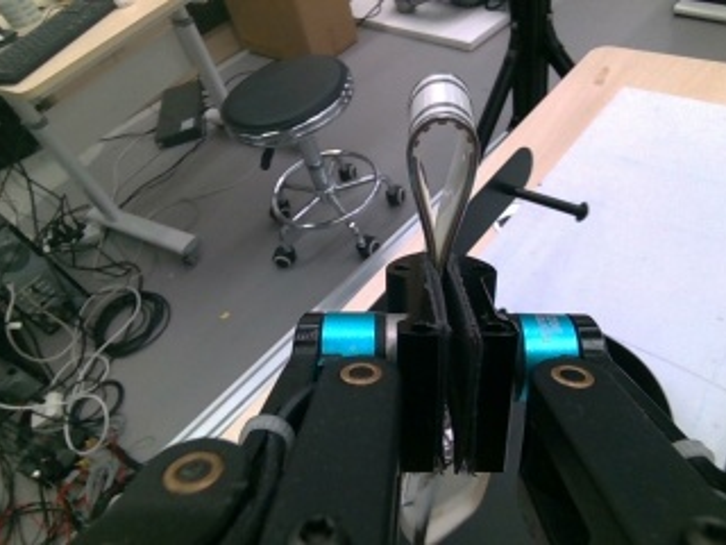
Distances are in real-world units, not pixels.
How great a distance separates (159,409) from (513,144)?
3.431 feet

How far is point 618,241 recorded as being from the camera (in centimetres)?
42.3

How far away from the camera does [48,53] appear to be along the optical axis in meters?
1.096

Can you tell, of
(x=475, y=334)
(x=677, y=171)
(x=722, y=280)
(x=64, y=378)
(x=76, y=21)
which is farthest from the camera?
(x=64, y=378)

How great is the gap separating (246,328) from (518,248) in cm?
98.9

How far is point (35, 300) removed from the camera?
139.0cm

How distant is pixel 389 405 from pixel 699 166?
1.698 ft

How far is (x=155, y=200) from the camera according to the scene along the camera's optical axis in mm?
1781

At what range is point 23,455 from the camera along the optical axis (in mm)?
1190

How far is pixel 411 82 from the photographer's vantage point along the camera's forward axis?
6.234 feet

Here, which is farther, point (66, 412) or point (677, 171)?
point (66, 412)

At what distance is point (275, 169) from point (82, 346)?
809 mm

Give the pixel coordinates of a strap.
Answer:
(441, 171)

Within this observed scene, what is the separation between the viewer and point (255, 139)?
3.574 ft

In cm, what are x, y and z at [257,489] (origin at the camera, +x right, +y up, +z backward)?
(-1.2, -2.5, -5.7)

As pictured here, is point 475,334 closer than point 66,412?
Yes

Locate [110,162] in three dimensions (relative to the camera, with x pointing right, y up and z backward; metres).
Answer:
(-1.022, 0.446, -2.041)

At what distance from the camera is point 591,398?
0.215ft
